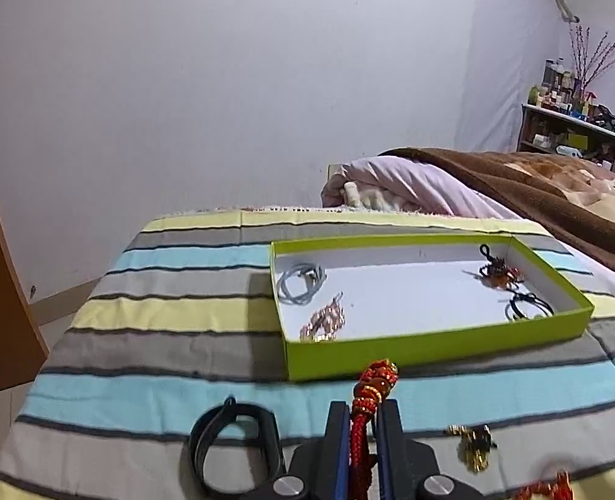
So is the spot at x=399, y=300 further from the camera than 500 millimetres, would you say?
Nope
So is the spot at x=134, y=87 further from the camera than 400 millimetres, would you say?
Yep
So is the spot at x=570, y=221 further from the camera than 340 millimetres, would you say?
Yep
